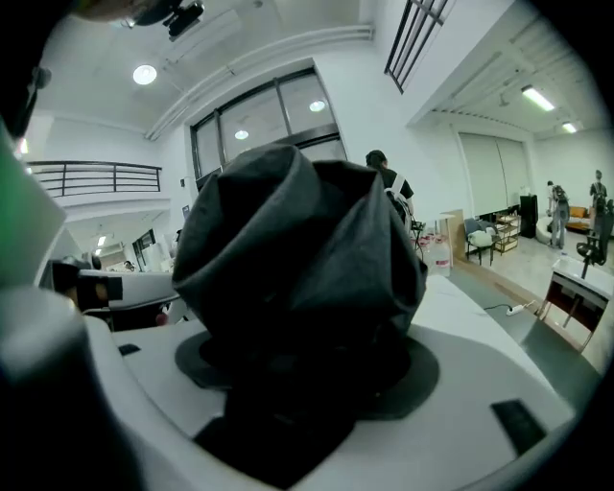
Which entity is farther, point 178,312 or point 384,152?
point 384,152

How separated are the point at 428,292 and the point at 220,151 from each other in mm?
4290

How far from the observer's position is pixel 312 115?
7.846 ft

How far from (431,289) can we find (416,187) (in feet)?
8.093

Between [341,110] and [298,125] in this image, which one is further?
[298,125]

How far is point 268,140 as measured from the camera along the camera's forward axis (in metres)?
2.660

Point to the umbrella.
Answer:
(296,259)

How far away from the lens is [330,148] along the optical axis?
8.178ft

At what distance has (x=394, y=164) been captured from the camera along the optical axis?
2078 mm

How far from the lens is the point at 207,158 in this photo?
119.80 inches

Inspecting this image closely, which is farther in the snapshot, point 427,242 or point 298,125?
point 298,125

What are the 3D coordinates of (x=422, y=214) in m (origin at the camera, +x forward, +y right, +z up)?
(2.152, 2.078, 0.515)

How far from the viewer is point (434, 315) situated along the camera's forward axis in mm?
339

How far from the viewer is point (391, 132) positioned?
1.943 metres

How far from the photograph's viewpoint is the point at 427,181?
79.16 inches

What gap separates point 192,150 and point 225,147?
3.781 feet

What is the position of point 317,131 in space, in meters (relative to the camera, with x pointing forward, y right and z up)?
(2.364, 0.214, 2.124)

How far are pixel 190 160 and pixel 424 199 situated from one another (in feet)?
17.699
